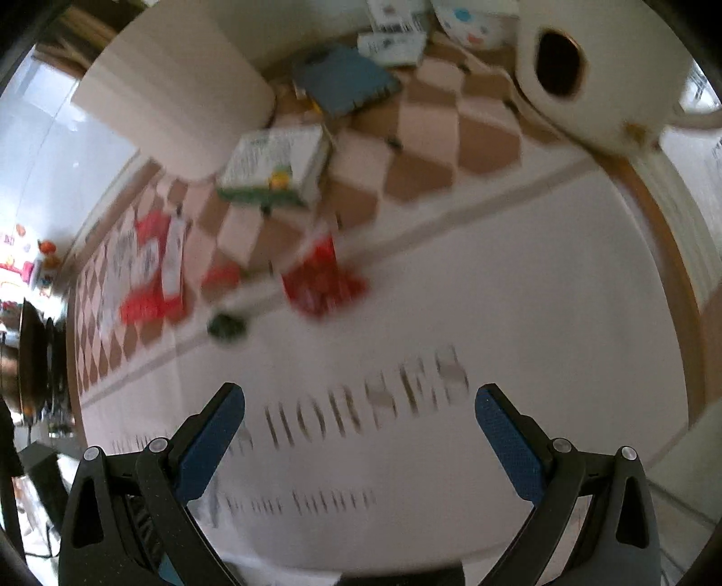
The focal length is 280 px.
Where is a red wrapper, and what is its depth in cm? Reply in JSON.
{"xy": [323, 283], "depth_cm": 17.6}
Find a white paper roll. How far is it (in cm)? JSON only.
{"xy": [176, 104], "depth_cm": 15.2}
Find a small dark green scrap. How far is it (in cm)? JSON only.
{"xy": [225, 325], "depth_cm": 19.9}
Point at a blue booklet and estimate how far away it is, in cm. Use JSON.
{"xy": [344, 81], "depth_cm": 20.1}
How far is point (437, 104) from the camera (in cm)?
18.2
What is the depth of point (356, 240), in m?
0.182
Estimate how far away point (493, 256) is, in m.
0.153
